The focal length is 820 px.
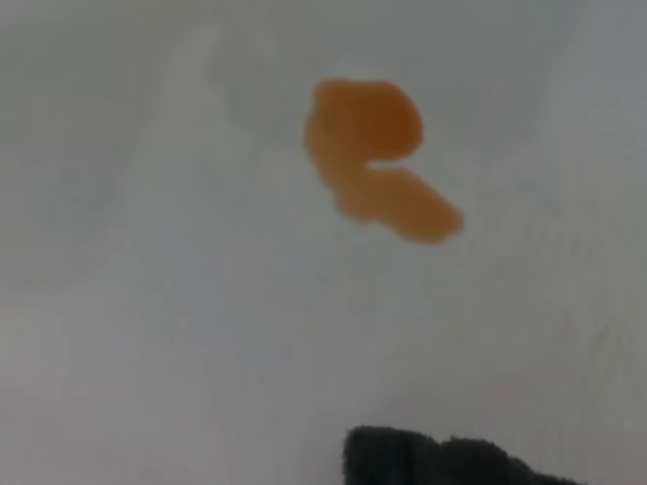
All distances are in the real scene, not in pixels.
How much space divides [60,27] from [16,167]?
2.36 inches

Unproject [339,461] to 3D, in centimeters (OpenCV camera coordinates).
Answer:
(0.4, 6.0, 22.5)

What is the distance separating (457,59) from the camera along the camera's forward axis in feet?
0.963

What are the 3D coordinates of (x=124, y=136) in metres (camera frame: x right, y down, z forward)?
(-0.066, -0.035, 0.272)

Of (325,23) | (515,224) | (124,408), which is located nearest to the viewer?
(124,408)

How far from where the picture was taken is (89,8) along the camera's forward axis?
297mm

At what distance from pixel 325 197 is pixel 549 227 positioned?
71 millimetres

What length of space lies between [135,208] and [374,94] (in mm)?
91

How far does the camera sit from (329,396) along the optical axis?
23.3 centimetres

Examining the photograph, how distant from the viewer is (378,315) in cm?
24.5

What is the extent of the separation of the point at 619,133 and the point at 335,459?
0.480 ft

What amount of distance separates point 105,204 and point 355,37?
10.8 cm

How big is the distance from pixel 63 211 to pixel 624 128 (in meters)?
0.187

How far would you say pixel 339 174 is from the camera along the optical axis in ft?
0.881

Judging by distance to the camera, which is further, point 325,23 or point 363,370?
point 325,23

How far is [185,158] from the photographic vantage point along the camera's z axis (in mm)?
269

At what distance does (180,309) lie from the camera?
24.3 centimetres

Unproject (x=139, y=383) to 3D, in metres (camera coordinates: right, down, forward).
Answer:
(-0.052, 0.040, 0.232)

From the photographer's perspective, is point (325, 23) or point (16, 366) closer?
point (16, 366)

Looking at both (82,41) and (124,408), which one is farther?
(82,41)

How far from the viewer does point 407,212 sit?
262mm

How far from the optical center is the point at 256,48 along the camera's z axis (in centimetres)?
29.2

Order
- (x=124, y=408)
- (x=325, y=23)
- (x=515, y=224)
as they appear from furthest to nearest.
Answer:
(x=325, y=23)
(x=515, y=224)
(x=124, y=408)
